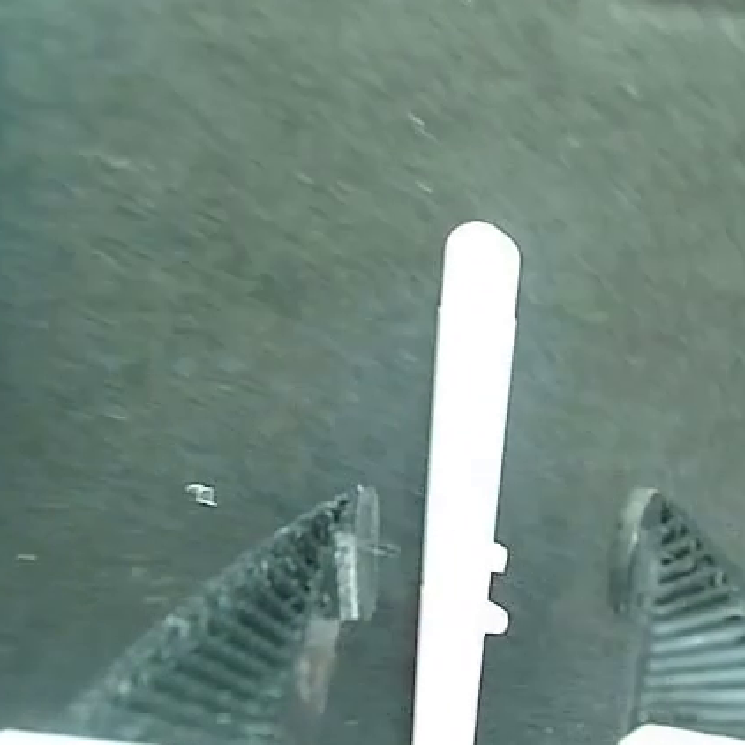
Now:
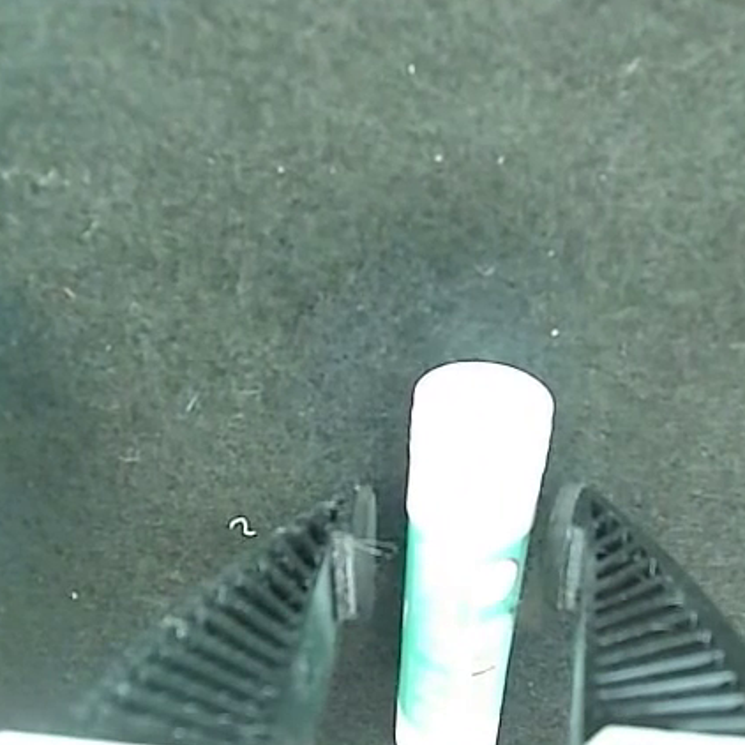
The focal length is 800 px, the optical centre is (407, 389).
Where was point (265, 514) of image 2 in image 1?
[227, 484]
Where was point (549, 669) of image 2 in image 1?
hidden
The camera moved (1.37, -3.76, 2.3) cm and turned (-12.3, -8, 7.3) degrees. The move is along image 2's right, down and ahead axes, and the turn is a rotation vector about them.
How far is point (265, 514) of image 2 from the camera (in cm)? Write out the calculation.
Same point in image 1: (227, 484)
Lens distortion: small
Corrected for the turn = (227, 484) rotated by (12.3, 8, -7.3) degrees = (344, 326)
Parallax in y = 326 - 514 = -188 px
Pixels from centre = 326 - 389 = -63 px
Depth = (focal length * move down - pixels from centre * move ahead) / parallax = (800 * (-3.76) - (-63) * 2.3) / (-188) = (-3008 - (-144.9)) / (-188) = -2863.1 / (-188) = 15.2 cm
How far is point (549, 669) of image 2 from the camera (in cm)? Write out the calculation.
Same point in image 1: hidden, so can't triangulate
Estimated depth ≈ 17.4 cm
